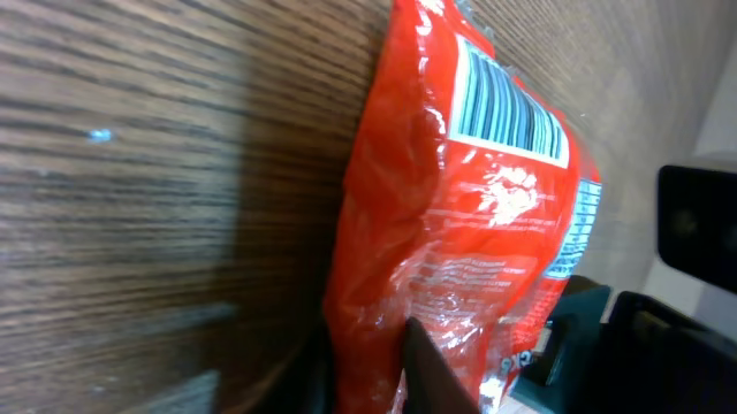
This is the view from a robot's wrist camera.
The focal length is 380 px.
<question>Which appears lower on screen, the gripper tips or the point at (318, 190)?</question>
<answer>The gripper tips.</answer>
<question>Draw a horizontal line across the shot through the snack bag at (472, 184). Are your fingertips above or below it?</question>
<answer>Below.</answer>
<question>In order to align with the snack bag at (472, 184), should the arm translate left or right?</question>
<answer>Right.</answer>
